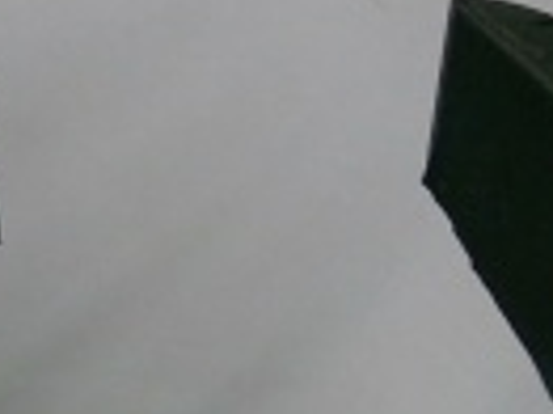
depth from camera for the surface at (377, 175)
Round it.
~0.22 metres

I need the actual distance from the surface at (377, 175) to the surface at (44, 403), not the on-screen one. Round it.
~0.09 metres

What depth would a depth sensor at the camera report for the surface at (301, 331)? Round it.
~0.20 metres

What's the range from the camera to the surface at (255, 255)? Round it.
~0.20 metres

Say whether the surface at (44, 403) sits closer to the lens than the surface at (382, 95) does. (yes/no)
yes

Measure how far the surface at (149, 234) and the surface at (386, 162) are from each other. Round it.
~0.06 metres

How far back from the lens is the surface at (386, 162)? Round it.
~0.22 metres

